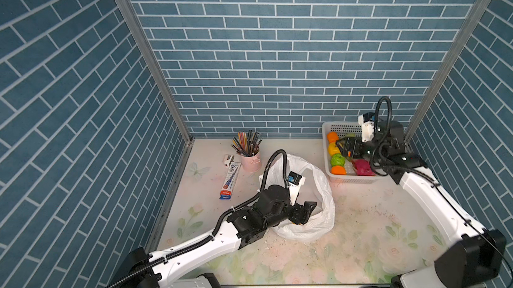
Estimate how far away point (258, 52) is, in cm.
91.4
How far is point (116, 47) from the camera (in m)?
0.755
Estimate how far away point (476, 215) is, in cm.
81.5
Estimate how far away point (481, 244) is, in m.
0.464
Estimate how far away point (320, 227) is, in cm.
83.1
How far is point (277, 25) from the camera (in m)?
0.836
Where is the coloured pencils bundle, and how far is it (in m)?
(243, 142), 1.030 m
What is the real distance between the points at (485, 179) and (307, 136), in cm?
78.2
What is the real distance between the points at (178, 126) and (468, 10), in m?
1.308
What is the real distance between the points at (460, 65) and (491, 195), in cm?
50.5
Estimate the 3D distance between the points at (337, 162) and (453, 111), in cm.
50.9
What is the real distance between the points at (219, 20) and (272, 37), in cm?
19.5
